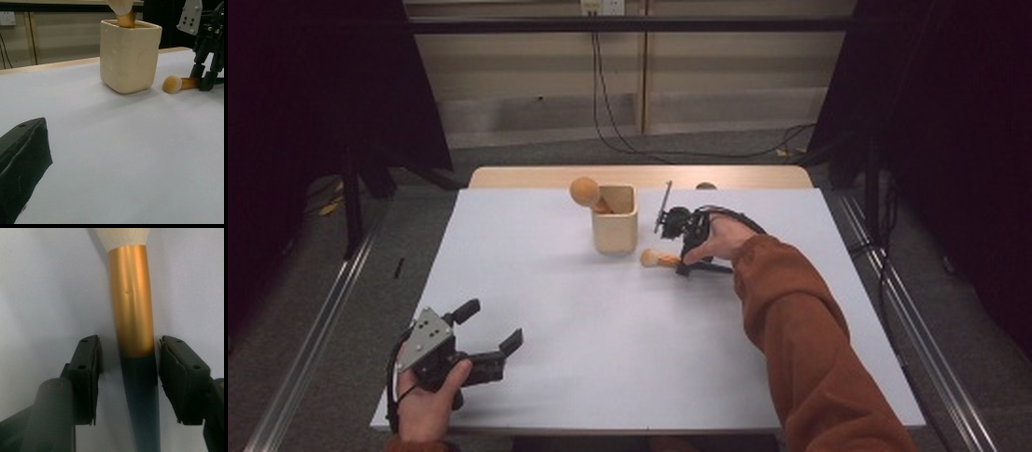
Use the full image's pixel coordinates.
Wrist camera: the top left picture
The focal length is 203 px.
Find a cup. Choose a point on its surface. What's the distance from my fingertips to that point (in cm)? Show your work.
Where the fingertips would meet: pixel (139, 125), depth ≈ 11.4 cm
Cup: pixel (130, 56), depth ≈ 31.1 cm
Forward = object depth − fingertip depth = 31.1 − 11.4 = 19.7 cm
Right of the fingertips ≈ 0.2 cm
Down from the fingertips ≈ -9.3 cm
Total distance = √(forward² + right² + down²) = √(19.7² + 0.2² + (-9.3)²) = 21.8 cm
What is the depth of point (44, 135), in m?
0.090
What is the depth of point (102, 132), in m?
0.258
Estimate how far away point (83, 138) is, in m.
0.246
